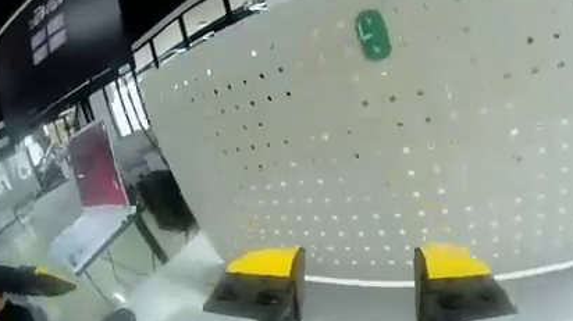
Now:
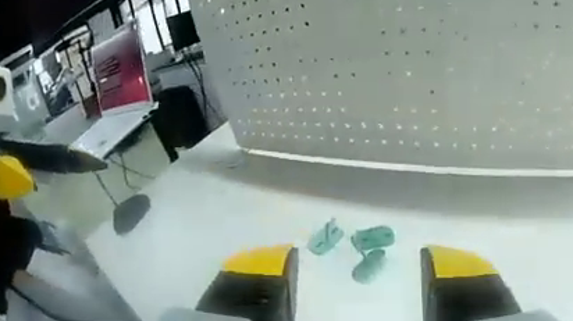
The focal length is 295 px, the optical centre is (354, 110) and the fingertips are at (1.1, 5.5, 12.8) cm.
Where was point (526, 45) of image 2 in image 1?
[516, 125]
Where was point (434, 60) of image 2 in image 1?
[420, 160]
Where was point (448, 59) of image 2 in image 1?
[434, 158]
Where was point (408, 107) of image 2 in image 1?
[397, 211]
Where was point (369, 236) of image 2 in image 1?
out of view
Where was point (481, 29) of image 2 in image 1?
[466, 120]
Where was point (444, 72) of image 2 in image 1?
[430, 172]
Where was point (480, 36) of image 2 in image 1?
[465, 128]
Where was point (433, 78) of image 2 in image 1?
[422, 183]
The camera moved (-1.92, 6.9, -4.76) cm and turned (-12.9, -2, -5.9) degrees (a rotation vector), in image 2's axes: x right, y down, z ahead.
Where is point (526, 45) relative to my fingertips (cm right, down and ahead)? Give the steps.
Match in image 1: (516, 125)
Lens distortion: too large to triangulate
Estimated depth ~ 28.0 cm
Right of the camera ~ 19.0 cm
Down from the camera ~ -7.3 cm
Offset = (right, down, depth) - fingertips = (19.0, -7.3, 28.0) - (1.1, 5.5, 12.8) = (17.9, -12.8, 15.2) cm
If I closed now, would that point be between the fingertips? no
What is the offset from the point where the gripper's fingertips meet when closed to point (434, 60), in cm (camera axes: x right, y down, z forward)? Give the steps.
Match in image 1: (420, 160)
Lens distortion: too large to triangulate
Estimated depth ~ 33.3 cm
Right of the camera ~ 9.4 cm
Down from the camera ~ -5.9 cm
Offset = (right, down, depth) - fingertips = (9.4, -5.9, 33.3) - (1.1, 5.5, 12.8) = (8.3, -11.4, 20.5) cm
If I closed now, would that point be between the fingertips? no
